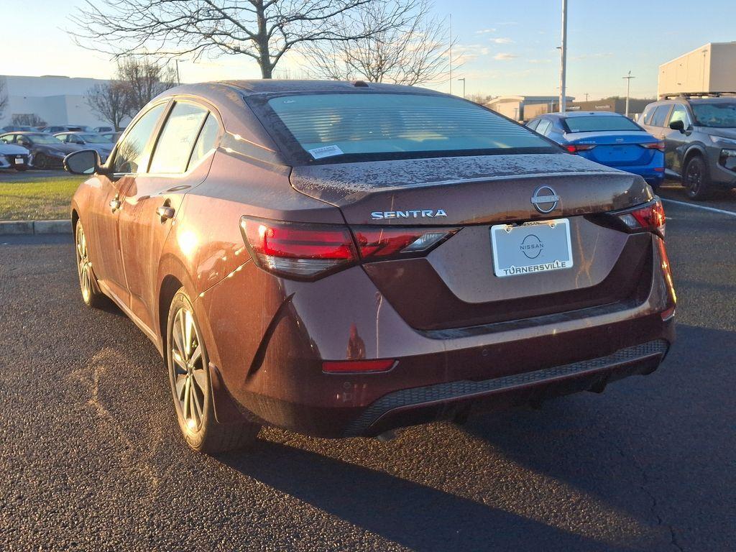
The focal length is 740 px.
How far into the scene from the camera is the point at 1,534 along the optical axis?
2520mm

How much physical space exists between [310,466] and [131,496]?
0.69m

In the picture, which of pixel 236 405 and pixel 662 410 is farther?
pixel 662 410

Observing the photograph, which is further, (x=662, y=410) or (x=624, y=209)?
(x=662, y=410)

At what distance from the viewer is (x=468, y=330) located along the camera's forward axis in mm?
2426

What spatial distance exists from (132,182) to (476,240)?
2.23m

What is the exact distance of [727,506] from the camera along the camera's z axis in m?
2.61

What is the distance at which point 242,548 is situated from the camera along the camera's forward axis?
243 centimetres

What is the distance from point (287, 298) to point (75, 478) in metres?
1.30

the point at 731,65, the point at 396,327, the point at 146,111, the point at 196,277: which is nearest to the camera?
the point at 396,327

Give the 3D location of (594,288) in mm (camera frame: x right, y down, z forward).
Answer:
(803, 45, 2637)

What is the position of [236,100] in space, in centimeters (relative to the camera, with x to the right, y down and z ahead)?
(-57, -76, 323)

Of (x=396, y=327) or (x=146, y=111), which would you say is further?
(x=146, y=111)

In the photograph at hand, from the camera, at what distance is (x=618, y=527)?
2510mm

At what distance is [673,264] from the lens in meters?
6.84

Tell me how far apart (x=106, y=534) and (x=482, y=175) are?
1759 millimetres

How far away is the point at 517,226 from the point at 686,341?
102 inches

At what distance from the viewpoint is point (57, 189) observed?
15.4 metres

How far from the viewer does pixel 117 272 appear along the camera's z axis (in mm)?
4176

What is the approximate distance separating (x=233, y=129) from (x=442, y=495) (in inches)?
65.9

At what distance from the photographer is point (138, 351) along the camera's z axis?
453 cm

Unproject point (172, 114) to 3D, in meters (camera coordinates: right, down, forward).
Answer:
(-1.01, -0.83, 3.82)

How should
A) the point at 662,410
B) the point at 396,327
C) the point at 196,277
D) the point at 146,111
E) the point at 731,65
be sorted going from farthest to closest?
the point at 731,65 → the point at 146,111 → the point at 662,410 → the point at 196,277 → the point at 396,327
